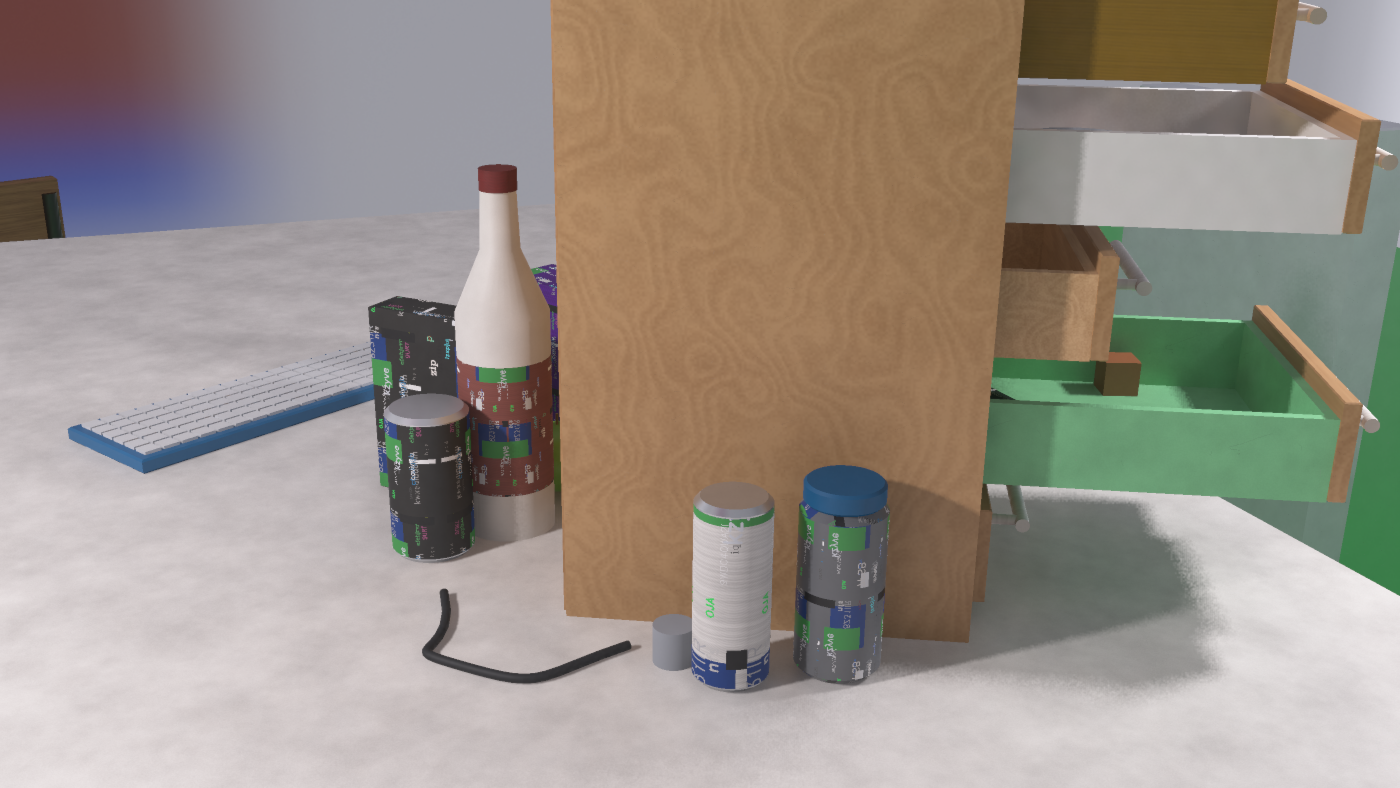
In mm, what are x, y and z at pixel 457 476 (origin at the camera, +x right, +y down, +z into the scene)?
(-190, 64, 1103)

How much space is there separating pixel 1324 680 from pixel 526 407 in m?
0.617

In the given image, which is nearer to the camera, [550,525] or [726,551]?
[726,551]

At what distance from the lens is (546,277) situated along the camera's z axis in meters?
1.306

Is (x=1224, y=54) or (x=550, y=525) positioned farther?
(x=550, y=525)

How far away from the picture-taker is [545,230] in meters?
2.205

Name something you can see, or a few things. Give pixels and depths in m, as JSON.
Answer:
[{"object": "bottle", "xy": [506, 373], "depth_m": 1.109}, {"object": "jar", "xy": [841, 573], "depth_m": 0.922}]

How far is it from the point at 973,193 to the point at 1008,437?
18.4 cm

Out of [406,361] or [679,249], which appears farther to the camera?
[406,361]

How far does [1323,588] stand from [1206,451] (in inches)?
8.47

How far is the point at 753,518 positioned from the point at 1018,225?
1.349 ft

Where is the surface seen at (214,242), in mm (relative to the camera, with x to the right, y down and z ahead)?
(-724, -226, 2104)

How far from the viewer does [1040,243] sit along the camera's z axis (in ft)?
3.826

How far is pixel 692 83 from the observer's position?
90.0 cm

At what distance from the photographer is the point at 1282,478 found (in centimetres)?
97.3

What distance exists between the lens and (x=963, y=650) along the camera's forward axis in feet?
3.283

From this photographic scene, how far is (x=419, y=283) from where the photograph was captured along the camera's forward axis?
1.903 m

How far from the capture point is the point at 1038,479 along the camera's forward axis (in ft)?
3.261
